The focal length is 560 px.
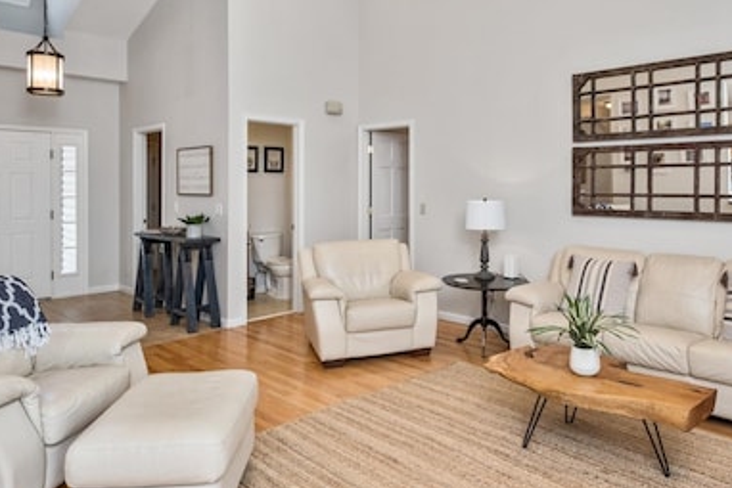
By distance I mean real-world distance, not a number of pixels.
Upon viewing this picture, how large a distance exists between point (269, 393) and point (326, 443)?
0.86 m

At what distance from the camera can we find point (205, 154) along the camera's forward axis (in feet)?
18.2

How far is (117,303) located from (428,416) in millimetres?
4577

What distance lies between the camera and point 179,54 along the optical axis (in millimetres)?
5937

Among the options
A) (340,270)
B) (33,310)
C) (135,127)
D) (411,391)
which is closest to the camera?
(33,310)

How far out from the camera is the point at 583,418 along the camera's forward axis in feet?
10.5

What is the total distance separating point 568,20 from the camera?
169 inches

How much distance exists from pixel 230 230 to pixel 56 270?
9.21 ft

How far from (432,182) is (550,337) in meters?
2.29

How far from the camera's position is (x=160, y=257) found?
19.8 feet

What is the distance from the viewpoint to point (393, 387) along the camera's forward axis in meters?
3.77

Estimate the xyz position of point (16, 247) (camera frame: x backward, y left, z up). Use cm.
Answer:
(-663, 382, 0)

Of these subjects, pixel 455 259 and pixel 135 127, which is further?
pixel 135 127

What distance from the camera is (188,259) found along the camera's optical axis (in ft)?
17.9

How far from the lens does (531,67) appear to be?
458 centimetres

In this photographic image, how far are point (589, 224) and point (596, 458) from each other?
2.09 metres

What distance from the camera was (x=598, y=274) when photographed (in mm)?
3885

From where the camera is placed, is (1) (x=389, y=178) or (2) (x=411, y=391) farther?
(1) (x=389, y=178)

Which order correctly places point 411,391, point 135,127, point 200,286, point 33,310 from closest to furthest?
point 33,310 < point 411,391 < point 200,286 < point 135,127

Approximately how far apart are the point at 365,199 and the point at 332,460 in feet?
12.4

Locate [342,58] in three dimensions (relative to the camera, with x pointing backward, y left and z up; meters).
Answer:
(-6.03, 0.25, 2.05)

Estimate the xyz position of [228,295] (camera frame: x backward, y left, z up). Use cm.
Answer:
(-546, 125, -46)
